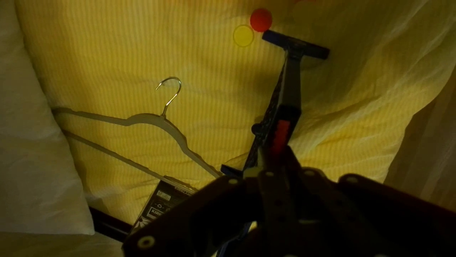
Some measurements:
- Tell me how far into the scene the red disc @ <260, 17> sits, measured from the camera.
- ~0.374 m.
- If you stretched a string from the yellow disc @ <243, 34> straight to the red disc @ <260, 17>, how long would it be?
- ~0.034 m.
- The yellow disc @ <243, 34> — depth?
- ~0.390 m.
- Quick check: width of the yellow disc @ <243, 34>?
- ~0.030 m.
